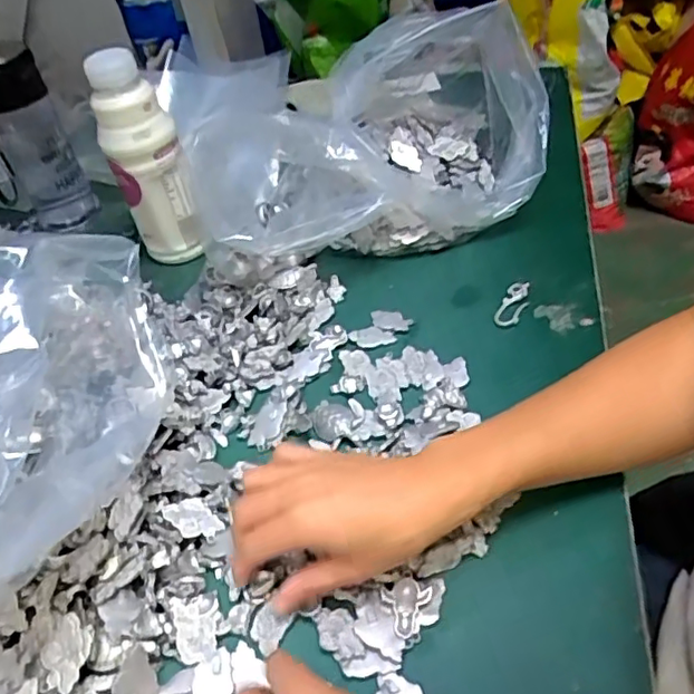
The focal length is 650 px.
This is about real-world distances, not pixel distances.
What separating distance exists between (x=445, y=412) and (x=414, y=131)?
1.107 feet

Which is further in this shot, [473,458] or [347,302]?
[347,302]

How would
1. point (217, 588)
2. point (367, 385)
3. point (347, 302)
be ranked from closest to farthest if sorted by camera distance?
point (217, 588) → point (367, 385) → point (347, 302)

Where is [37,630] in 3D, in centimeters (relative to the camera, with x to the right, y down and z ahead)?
(-16.5, 15.2, 35.4)

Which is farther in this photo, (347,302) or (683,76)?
(683,76)

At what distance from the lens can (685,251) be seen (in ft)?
5.341

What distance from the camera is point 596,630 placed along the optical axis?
0.358 meters

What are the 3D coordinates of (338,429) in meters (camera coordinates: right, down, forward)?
(-0.006, 0.059, 0.466)

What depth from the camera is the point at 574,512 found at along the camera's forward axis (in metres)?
0.405

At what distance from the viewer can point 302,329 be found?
21.73 inches

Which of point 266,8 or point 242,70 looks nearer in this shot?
point 242,70

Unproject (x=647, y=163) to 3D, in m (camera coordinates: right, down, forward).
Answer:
(0.790, -0.482, 1.671)

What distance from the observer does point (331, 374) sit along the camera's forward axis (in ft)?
1.695

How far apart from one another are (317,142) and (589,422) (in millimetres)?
316

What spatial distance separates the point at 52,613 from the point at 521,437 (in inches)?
10.82

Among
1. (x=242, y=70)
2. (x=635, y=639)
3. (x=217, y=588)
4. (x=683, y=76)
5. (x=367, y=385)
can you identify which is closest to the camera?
(x=635, y=639)

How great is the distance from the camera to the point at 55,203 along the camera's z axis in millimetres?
736

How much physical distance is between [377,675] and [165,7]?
2.298 metres

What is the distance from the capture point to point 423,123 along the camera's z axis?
0.676 meters

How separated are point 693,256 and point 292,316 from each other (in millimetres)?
1413

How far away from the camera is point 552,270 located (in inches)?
22.11

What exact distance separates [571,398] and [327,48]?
62.65 inches

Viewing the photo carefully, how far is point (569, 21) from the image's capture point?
4.917 feet
